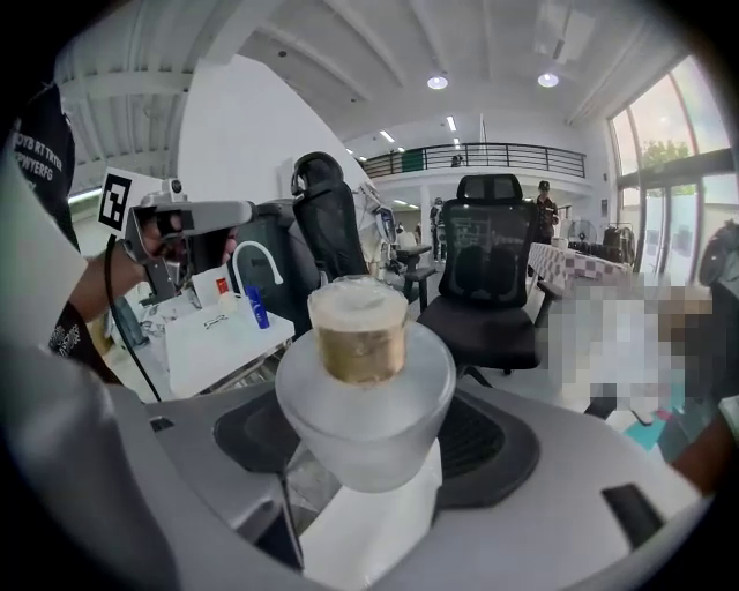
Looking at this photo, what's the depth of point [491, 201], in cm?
Estimated at 77.1 centimeters.
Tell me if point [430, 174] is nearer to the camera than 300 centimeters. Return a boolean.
false
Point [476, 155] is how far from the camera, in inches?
159.1 inches.
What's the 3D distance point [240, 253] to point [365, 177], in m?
It's about 4.069 meters.
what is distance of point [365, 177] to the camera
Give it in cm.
Looks like 392.0 centimeters.
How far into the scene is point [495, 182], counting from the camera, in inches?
It's about 28.6 inches away.
